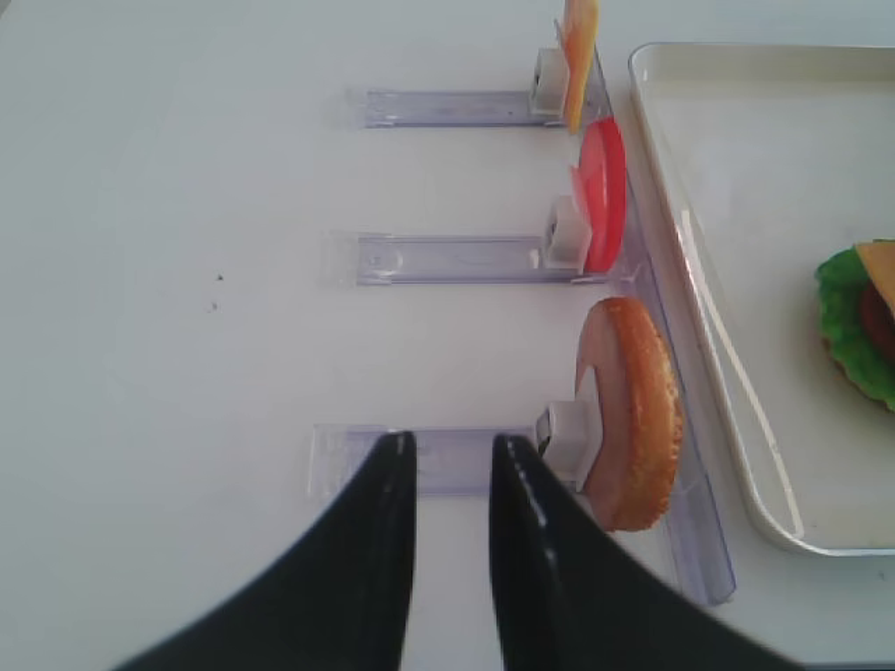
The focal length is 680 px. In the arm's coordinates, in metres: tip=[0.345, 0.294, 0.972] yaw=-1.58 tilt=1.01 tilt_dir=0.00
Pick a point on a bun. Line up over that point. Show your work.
Bun: pixel (629, 482)
Where the gripper would land: (455, 657)
Offset right in the picture: about 0.060 m
Offset up in the picture: about 0.038 m
Picture right, in the arm's axes = (cos(yaw), sin(yaw)) = (cos(-1.58), sin(-1.58)) = (-0.009, -1.000)
Picture up, in the arm's axes = (-sin(yaw), cos(yaw)) = (1.000, -0.009)
Move = offset right * picture right + offset up * picture up = 0.060 * (-0.009, -1.000) + 0.038 * (1.000, -0.009) = (0.037, -0.060) m
Goal = tip + move = (0.345, 0.294) + (0.037, -0.060) = (0.382, 0.234) m
Distance to move = sqrt(0.037^2 + (-0.060)^2) = 0.070 m
Already lined up (within 0.02 m)? 0.070 >= 0.02, so no
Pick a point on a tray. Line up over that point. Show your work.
Tray: pixel (772, 139)
Where the gripper would land: (455, 657)
Offset right in the picture: about 0.204 m
Offset up in the picture: about 0.288 m
Picture right, in the arm's axes = (cos(yaw), sin(yaw)) = (cos(-1.58), sin(-1.58)) = (-0.009, -1.000)
Picture up, in the arm's axes = (-sin(yaw), cos(yaw)) = (1.000, -0.009)
Move = offset right * picture right + offset up * picture up = 0.204 * (-0.009, -1.000) + 0.288 * (1.000, -0.009) = (0.286, -0.207) m
Goal = tip + move = (0.345, 0.294) + (0.286, -0.207) = (0.631, 0.087) m
Distance to move = sqrt(0.286^2 + (-0.207)^2) = 0.353 m
Already lined up (within 0.02 m)? 0.353 >= 0.02, so no
